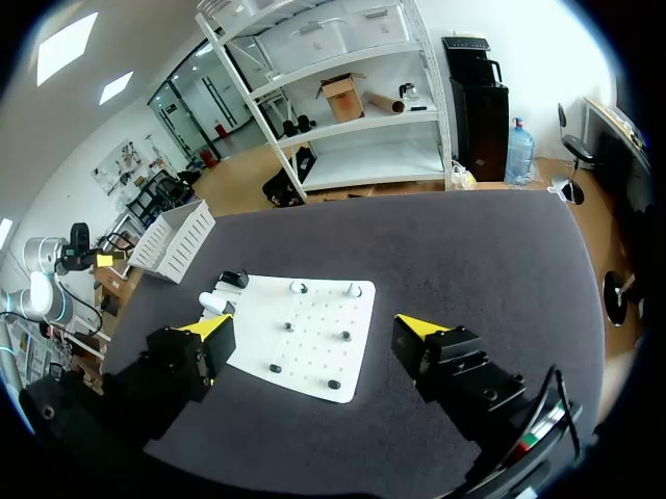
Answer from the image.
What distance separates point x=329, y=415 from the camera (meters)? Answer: 0.192 m
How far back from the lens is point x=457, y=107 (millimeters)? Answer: 1081 mm
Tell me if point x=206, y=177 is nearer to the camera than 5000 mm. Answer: yes
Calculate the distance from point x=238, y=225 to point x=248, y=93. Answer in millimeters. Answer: 1146 mm
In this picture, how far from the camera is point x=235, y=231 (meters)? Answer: 0.511 m
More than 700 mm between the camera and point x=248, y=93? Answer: yes
